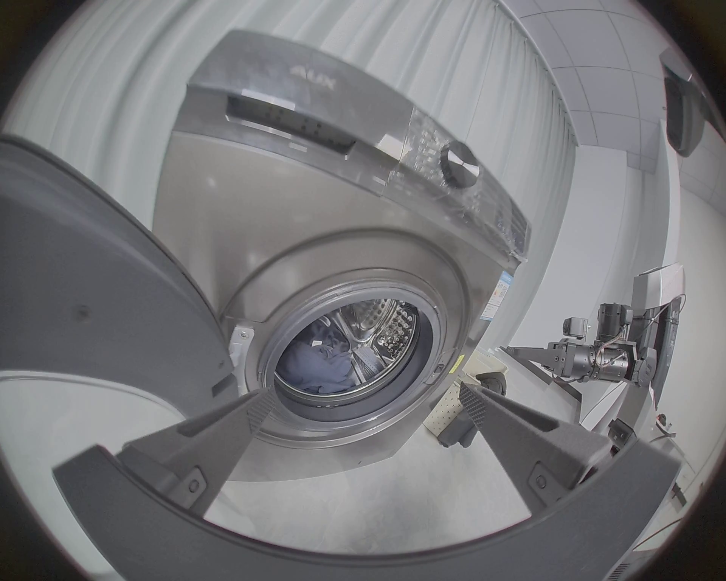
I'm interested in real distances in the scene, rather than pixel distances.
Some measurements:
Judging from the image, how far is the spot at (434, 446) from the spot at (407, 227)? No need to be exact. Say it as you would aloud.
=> Eight hundred ninety-three millimetres
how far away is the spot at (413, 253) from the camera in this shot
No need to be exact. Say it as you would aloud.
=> Two hundred forty-nine millimetres
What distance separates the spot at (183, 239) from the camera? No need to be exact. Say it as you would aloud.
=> One hundred thirty-nine millimetres
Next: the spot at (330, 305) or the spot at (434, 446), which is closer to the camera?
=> The spot at (330, 305)
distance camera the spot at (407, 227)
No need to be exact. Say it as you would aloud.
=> Two hundred twenty millimetres
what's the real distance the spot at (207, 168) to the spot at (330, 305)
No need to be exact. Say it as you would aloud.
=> One hundred eighty-seven millimetres
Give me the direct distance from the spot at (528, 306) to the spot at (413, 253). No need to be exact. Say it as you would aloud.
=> Two thousand five hundred twenty millimetres
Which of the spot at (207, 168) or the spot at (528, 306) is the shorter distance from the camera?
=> The spot at (207, 168)
